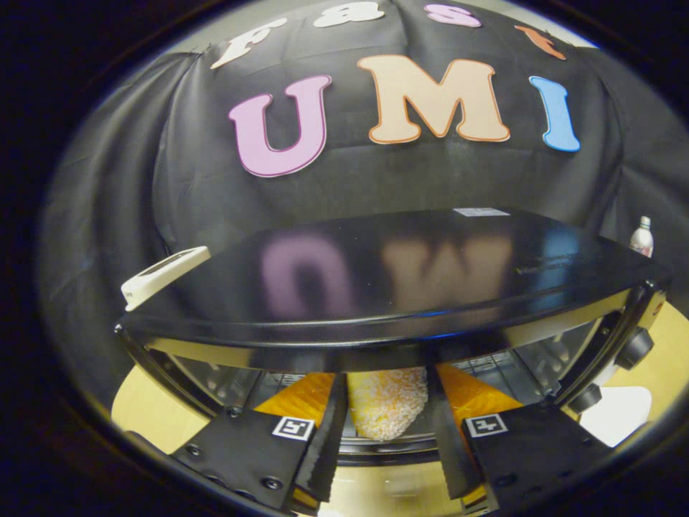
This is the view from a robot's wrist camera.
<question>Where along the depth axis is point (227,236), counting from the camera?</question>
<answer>63.3 cm</answer>
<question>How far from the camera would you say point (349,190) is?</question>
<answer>53.5 cm</answer>
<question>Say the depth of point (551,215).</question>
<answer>46.5 cm</answer>
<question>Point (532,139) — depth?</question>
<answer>38.9 cm</answer>
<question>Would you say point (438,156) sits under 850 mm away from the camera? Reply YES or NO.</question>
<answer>YES</answer>
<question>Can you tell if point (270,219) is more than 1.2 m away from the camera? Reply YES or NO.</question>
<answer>NO</answer>
